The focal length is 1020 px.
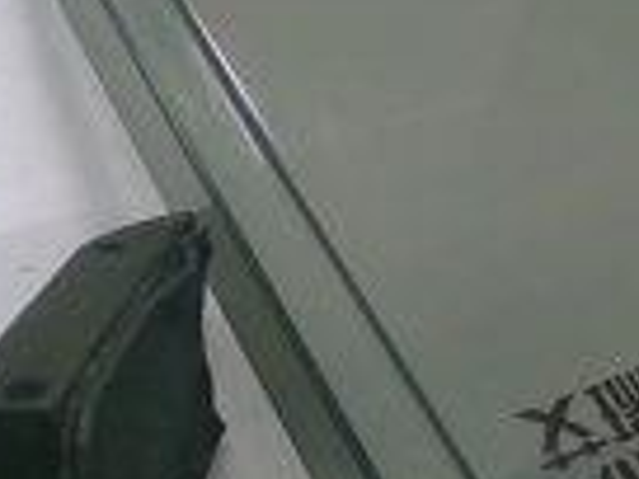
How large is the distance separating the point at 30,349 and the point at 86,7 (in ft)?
0.214

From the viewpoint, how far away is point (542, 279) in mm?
117

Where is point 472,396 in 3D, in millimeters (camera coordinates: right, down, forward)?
(16, 16, 104)

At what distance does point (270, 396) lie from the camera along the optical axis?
0.328 ft

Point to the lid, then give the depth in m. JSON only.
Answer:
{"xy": [584, 115], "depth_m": 0.138}

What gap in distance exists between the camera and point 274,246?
0.109 m

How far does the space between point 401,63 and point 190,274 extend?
0.057 metres

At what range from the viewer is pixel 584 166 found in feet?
0.432

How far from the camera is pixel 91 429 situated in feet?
0.223

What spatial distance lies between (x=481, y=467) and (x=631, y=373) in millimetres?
23

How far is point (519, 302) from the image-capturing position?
114mm

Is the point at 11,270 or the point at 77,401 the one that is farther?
the point at 11,270

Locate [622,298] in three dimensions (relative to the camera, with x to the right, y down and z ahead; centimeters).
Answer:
(3.6, 0.7, 11.9)

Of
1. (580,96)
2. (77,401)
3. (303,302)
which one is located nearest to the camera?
(77,401)

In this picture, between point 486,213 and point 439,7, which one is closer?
point 486,213

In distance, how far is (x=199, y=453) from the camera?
100 mm

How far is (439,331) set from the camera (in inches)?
4.25
